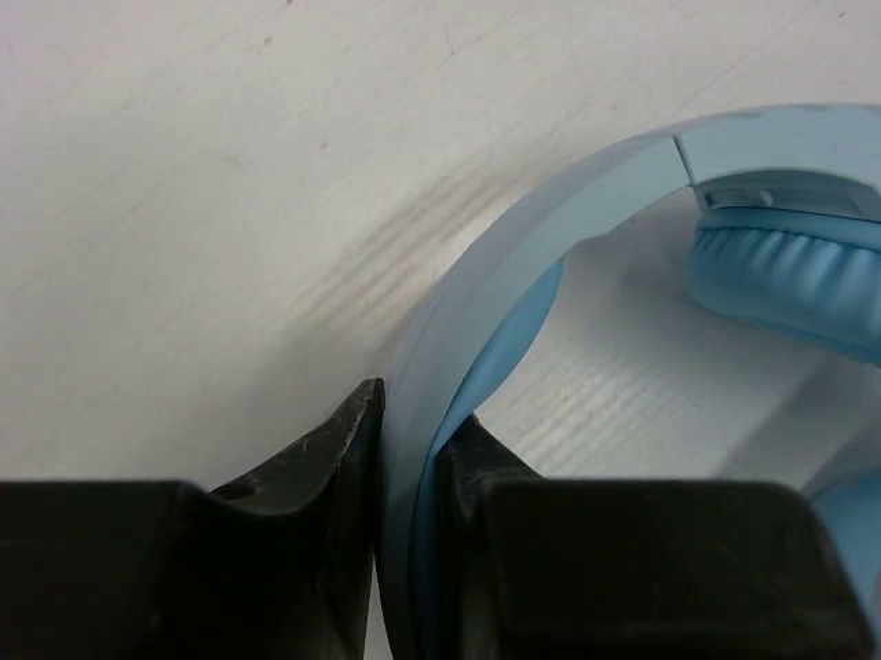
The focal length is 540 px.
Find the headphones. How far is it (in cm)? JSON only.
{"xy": [785, 178], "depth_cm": 10.1}
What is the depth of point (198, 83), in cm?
15.1
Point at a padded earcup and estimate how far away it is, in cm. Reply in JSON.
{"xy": [796, 274], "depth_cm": 11.2}
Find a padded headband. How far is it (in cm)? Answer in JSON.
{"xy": [805, 158], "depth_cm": 9.6}
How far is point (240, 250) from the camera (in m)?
0.151
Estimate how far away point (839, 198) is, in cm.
10.3
